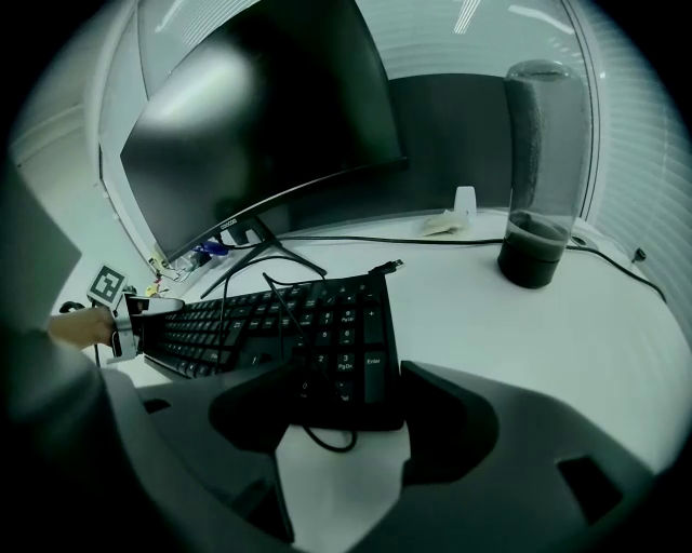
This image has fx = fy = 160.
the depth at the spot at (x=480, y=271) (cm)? 16.1 centimetres.
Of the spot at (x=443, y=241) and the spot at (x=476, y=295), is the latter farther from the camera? No.
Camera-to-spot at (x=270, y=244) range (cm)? 35.8 centimetres.
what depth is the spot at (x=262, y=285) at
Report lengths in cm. 26.3 centimetres.
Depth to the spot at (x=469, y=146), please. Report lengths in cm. 18.4 centimetres.
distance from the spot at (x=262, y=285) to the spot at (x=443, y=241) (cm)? 29.7 centimetres.
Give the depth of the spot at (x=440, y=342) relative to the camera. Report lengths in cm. 12.1 centimetres.
